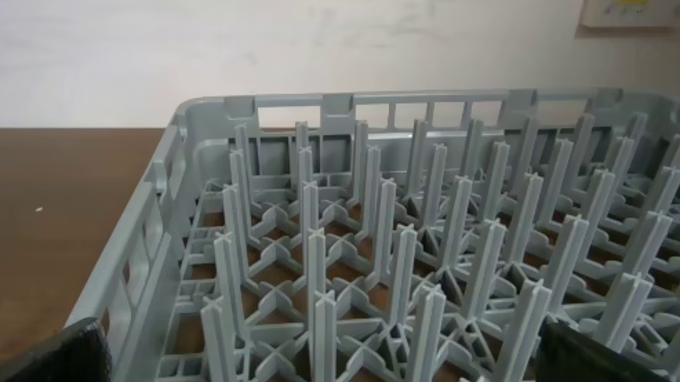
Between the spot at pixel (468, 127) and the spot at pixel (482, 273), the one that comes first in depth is the spot at pixel (482, 273).
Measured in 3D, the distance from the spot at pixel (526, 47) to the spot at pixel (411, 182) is 284 mm.
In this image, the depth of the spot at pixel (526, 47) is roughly 585 mm.
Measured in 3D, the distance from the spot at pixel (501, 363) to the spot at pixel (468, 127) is 274 mm.
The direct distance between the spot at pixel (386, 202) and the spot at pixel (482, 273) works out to 83 mm.
